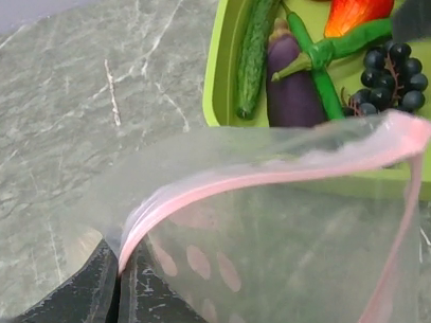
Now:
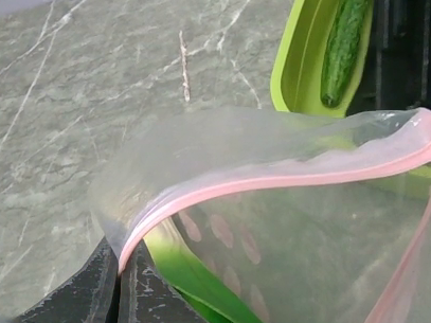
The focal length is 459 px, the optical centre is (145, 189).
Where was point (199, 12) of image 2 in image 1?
[122, 41]
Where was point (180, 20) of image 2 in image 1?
[104, 50]
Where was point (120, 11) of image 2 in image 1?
[45, 45]
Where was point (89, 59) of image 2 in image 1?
[19, 94]
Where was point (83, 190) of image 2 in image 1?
[24, 222]
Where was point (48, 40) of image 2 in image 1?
out of view
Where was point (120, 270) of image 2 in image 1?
on the gripper
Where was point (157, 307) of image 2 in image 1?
on the gripper
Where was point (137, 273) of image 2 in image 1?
on the gripper
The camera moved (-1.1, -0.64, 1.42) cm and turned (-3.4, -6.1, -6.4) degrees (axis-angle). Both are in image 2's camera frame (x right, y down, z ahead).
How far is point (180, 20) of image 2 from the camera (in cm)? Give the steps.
In image 1: (104, 50)
Lens distortion: small
Without the rotation = (104, 50) rotated by (3.4, 6.1, 6.4) degrees = (170, 19)
Disparity in x = 170 - 180 = -10 px
Pixels from centre = 170 - 145 = 25 px
Depth = (focal length · move right - pixels from centre · move ahead) / disparity = (459 · (-1.1) - 25 · 1.42) / (-10) = (-504.9 - 35.5) / (-10) = -540.4 / (-10) = 54.0 cm
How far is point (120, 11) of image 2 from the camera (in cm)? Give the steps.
In image 1: (45, 45)
Lens distortion: small
Without the rotation = (45, 45) rotated by (3.4, 6.1, 6.4) degrees = (112, 9)
Disparity in x = 112 - 120 = -8 px, too small to triangulate
Depth by eye ≈ 57.5 cm
